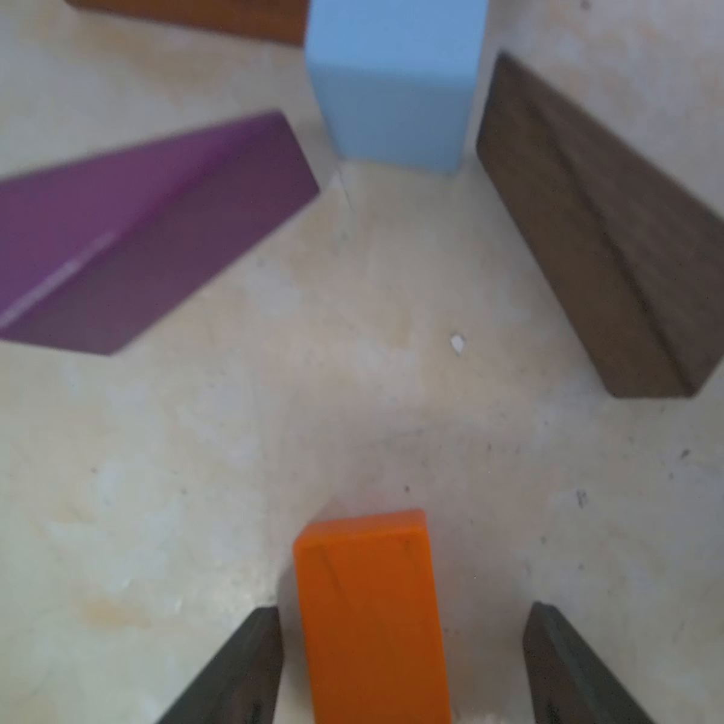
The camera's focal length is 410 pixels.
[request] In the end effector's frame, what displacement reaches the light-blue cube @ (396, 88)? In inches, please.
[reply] In the gripper's own frame, the offset from the fingertips to the light-blue cube @ (396, 88) is 0.1 inches to the left, 3.9 inches up and 1.0 inches forward.
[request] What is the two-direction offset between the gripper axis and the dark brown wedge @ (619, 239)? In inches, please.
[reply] You'd move 1.4 inches to the right and 3.1 inches up.
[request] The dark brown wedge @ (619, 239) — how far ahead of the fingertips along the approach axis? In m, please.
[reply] 0.009 metres forward.
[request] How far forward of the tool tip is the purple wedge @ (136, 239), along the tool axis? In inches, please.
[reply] About 0.6 inches.
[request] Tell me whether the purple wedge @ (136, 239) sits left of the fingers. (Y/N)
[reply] Y.
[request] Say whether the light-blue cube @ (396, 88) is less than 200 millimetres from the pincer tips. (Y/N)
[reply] Y.
